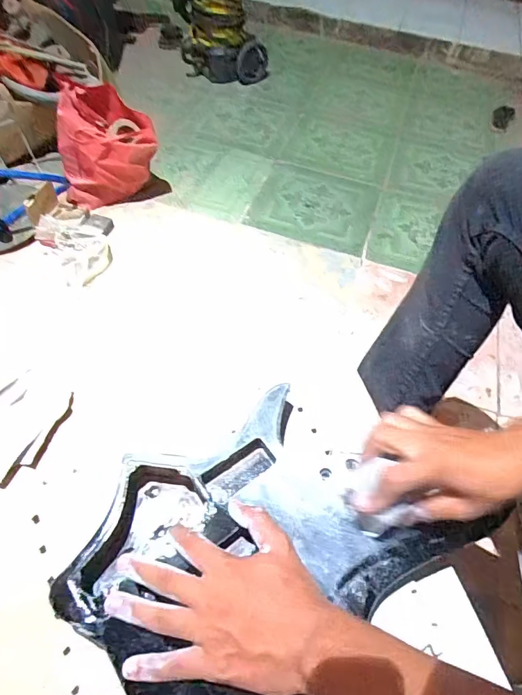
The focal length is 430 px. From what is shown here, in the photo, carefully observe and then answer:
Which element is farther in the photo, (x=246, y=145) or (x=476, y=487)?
(x=246, y=145)

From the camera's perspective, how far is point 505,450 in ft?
1.185

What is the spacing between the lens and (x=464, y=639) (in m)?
0.386

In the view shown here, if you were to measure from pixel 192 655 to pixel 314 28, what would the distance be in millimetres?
2420

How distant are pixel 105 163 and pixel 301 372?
785 mm

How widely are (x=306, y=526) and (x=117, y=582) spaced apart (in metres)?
0.168

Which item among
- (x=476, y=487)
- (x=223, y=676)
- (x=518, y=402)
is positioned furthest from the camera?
(x=518, y=402)

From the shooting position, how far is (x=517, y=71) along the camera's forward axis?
1.890m

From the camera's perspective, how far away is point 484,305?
52.0 cm

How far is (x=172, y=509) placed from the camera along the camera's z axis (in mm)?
427

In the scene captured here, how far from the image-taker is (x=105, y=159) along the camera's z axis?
3.819 ft

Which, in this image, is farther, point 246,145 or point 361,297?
point 246,145

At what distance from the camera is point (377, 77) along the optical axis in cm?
185.4

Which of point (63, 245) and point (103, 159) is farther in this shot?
point (103, 159)

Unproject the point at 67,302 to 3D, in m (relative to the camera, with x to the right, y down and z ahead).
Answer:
(-0.500, -0.116, 1.104)

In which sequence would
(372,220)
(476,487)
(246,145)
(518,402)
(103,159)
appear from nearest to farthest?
1. (476,487)
2. (518,402)
3. (103,159)
4. (372,220)
5. (246,145)

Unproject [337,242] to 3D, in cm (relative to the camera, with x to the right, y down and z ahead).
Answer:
(23.3, -31.9, 129.5)

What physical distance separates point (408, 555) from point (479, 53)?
7.833 ft

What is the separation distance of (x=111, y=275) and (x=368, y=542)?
97.9 centimetres

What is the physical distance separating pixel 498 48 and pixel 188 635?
2605 millimetres

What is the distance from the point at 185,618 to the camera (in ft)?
1.079

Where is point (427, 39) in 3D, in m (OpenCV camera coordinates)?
(0.785, -1.450, 2.006)

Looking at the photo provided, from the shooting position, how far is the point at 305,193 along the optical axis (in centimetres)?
141.6
